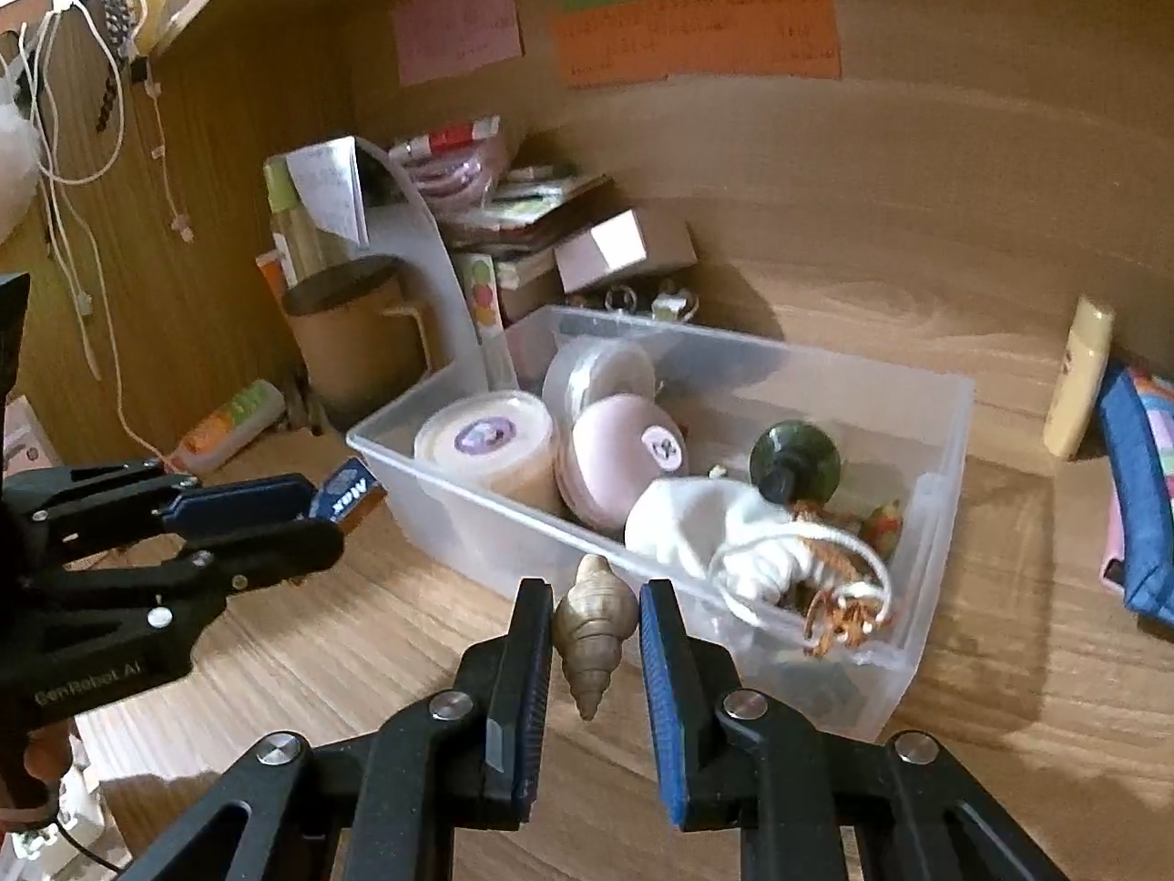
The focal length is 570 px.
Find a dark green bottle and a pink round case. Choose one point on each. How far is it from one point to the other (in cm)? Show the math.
Dark green bottle: at (795, 461), depth ≈ 21.4 cm
Pink round case: at (617, 456), depth ≈ 24.6 cm
Difference in the image plane ≈ 7.0 cm
Depth difference = 24.6 - 21.4 = 3.2 cm
Total distance = sqrt(difference in the image plane^2 + depth difference^2) = sqrt(7.0^2 + 3.2^2) = 7.7 cm
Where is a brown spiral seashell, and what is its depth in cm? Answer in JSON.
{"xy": [595, 630], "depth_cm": 11.7}
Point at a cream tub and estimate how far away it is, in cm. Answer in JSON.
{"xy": [485, 438], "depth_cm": 25.6}
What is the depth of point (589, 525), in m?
0.258
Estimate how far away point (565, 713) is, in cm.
20.8
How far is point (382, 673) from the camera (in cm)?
23.2
